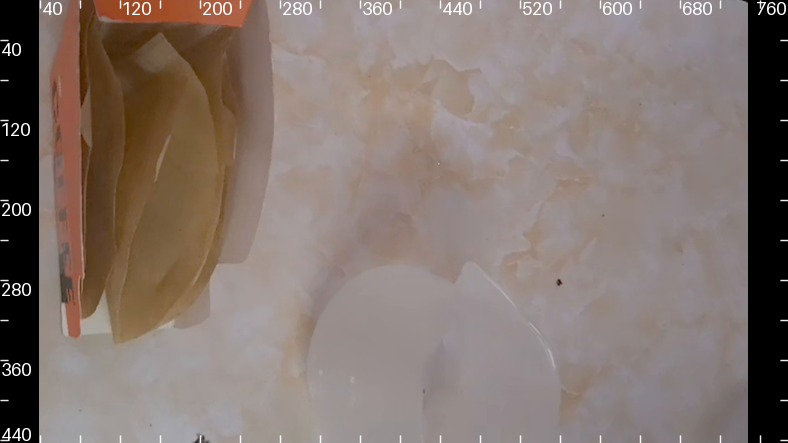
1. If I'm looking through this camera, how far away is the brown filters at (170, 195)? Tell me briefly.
17.0 cm, roughly.
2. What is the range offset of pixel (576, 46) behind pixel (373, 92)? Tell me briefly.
Roughly 8.8 cm farther from the camera.
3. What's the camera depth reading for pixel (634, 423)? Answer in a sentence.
The camera is 43.2 cm from pixel (634, 423).
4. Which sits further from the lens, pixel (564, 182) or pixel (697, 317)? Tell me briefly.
Looks like pixel (697, 317).
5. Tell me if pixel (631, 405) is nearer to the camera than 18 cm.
No.
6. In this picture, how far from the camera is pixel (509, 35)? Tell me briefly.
Around 38.0 cm.
